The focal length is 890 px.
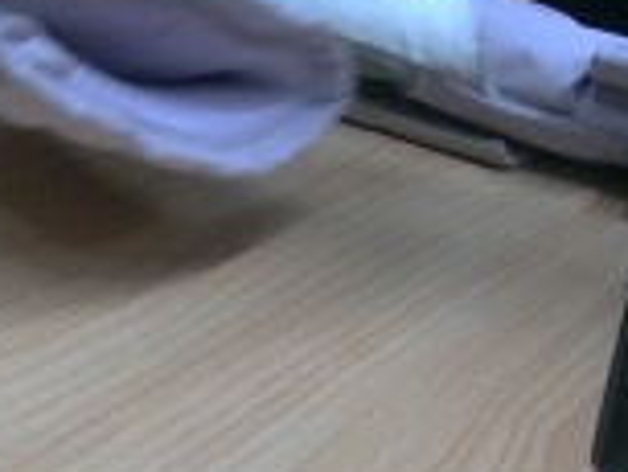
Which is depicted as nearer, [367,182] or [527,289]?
[527,289]

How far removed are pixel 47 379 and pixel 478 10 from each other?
23.9 centimetres

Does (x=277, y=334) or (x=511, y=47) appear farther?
(x=511, y=47)

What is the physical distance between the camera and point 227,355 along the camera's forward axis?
8.73 inches

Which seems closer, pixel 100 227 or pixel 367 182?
pixel 100 227

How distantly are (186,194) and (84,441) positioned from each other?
4.97 inches

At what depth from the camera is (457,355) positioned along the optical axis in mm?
242

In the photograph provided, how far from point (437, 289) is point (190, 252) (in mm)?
71

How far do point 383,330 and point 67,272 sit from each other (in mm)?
86

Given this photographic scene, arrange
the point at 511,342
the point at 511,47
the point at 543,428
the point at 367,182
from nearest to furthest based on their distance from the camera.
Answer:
1. the point at 543,428
2. the point at 511,342
3. the point at 367,182
4. the point at 511,47

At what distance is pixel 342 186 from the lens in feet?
1.06

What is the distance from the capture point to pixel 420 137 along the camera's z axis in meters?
0.36

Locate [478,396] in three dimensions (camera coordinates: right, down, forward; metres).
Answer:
(0.038, 0.039, 0.229)

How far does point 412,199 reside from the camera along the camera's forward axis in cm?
32.2

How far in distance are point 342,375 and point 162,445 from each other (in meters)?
0.05

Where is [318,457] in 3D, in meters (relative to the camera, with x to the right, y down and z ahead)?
(0.000, 0.048, 0.195)

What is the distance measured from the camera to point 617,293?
29.0 centimetres

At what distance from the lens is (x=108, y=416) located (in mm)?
192

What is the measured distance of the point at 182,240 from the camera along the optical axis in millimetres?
269

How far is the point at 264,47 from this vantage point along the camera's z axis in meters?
0.25

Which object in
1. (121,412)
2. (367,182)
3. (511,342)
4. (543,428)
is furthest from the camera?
(367,182)

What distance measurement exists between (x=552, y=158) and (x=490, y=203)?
57 mm

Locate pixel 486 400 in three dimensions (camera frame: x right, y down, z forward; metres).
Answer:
(0.039, 0.039, 0.227)
